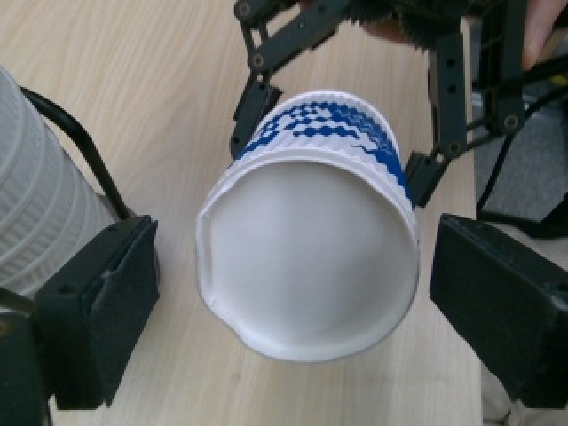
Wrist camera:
At what distance from the camera does the surface at [430, 22] appear? Use a full sentence.

Looking through the camera, the surface at [430, 22] is about 15.7 centimeters away.

How far from the camera would you say the surface at [375, 20] is? Use a full sentence.

The surface at [375, 20] lies at roughly 16.7 centimeters from the camera.

From where this photo was taken, how far away is the surface at [167, 235]? Use a full sentence.

The surface at [167, 235] is at a depth of 26.4 centimeters.

Give me the depth of the surface at [210, 158]. Use a full sentence.

The range from the camera to the surface at [210, 158] is 29.6 centimeters.

